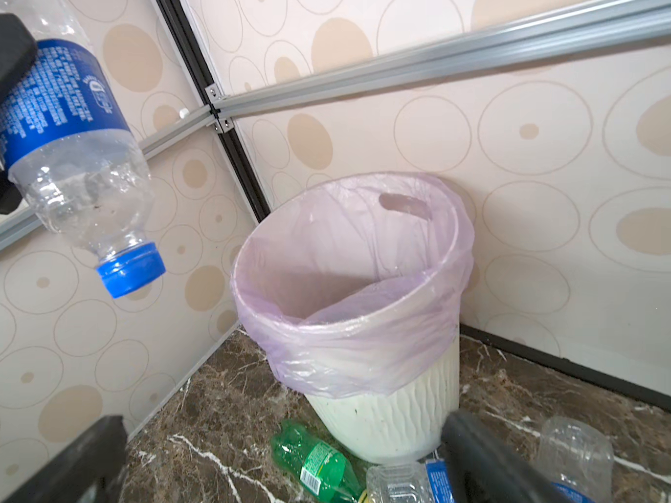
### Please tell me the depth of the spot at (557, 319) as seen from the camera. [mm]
Estimated at 533 millimeters.

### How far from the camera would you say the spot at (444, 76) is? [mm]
377 millimeters or so.

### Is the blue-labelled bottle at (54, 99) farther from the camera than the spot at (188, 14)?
Nope

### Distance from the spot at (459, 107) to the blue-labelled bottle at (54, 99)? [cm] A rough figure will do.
Straight line: 41 centimeters.

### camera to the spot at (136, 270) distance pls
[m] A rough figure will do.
Maybe 0.15 meters.

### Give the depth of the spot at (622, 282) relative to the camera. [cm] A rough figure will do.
About 45 centimeters from the camera.

